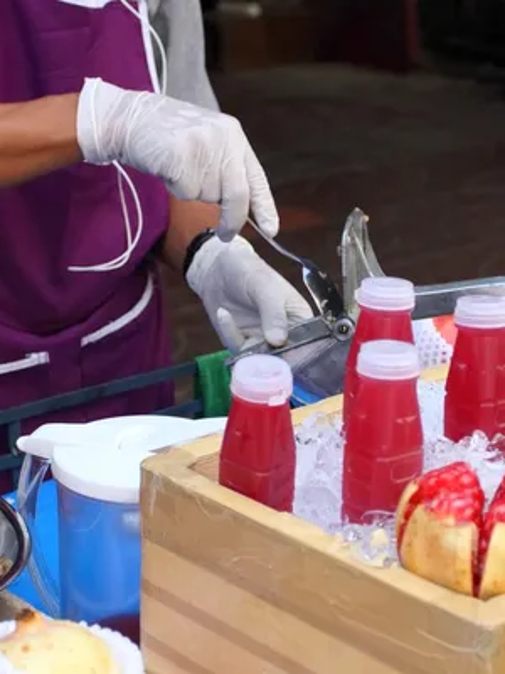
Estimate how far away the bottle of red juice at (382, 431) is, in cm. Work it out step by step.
Edge pixels: (386, 340), (379, 518)
True size ≈ 15.6 cm
Apparent size = √((386 - 379)² + (518 - 340)²) = 178 px
Focal length ≈ 1350 px
Depth = focal length × true size / apparent size = 1350 × 15.6 / 178 = 118.3 cm
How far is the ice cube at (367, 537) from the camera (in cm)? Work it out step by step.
Edge pixels: (338, 533), (395, 533)
True size ≈ 4.8 cm
Apparent size = 395 - 338 = 57 px
Depth = focal length × true size / apparent size = 1350 × 4.8 / 57 = 113.7 cm
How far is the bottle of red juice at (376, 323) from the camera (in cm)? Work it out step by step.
Edge pixels: (366, 279), (345, 426)
True size ≈ 14.5 cm
Apparent size = √((366 - 345)² + (426 - 279)²) = 148 px
Depth = focal length × true size / apparent size = 1350 × 14.5 / 148 = 132.3 cm
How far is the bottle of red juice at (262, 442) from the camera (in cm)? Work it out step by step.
Edge pixels: (263, 354), (256, 501)
True size ≈ 13.2 cm
Apparent size = √((263 - 256)² + (501 - 354)²) = 147 px
Depth = focal length × true size / apparent size = 1350 × 13.2 / 147 = 121.2 cm
